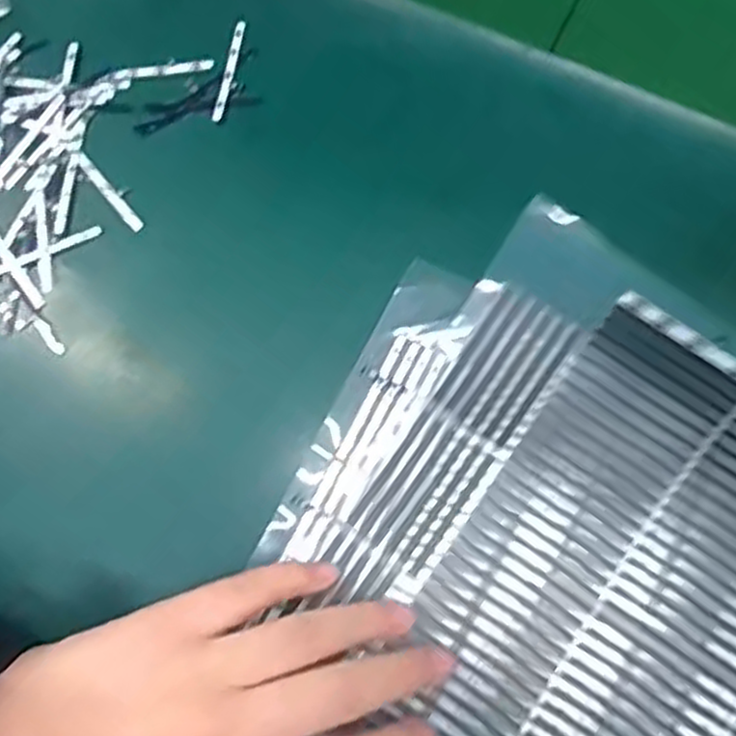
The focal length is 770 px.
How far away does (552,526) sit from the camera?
1.038 feet

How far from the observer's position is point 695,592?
0.307 meters

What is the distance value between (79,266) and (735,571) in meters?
0.316

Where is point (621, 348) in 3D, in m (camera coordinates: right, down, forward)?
(0.106, -0.008, 0.316)

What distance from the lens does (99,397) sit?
34.2 cm

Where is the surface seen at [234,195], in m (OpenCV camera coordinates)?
(-0.064, -0.083, 0.366)

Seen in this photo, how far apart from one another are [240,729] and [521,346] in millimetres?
176

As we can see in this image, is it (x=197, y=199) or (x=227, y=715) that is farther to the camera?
(x=197, y=199)

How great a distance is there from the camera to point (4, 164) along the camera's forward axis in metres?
0.377

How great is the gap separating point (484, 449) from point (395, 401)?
43 millimetres

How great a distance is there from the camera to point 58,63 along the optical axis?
39.3 cm

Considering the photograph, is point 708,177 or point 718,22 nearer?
point 708,177

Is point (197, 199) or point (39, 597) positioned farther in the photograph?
point (197, 199)

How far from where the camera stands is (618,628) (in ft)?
1.000

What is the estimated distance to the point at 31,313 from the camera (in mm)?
357

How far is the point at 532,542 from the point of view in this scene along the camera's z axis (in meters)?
0.315

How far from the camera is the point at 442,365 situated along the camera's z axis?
33.5 cm

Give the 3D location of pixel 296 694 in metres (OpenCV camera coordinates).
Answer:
(-0.024, 0.112, 0.269)

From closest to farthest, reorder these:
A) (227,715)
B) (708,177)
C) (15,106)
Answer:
(227,715)
(708,177)
(15,106)

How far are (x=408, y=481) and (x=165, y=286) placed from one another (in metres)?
0.143

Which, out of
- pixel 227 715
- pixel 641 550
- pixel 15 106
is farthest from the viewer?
pixel 15 106

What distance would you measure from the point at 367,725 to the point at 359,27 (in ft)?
1.039

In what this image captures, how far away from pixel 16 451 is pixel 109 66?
199 mm
